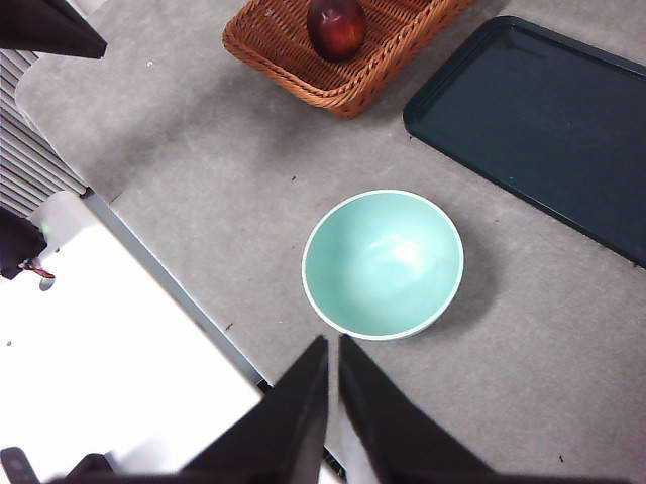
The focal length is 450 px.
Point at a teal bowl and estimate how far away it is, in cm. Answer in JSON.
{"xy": [385, 254], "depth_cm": 39.0}
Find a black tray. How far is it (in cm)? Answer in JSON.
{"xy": [535, 108], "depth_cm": 41.5}
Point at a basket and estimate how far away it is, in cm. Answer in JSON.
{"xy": [265, 35], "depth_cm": 51.6}
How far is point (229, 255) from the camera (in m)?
0.442
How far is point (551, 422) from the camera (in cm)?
31.2
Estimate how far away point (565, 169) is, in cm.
38.1
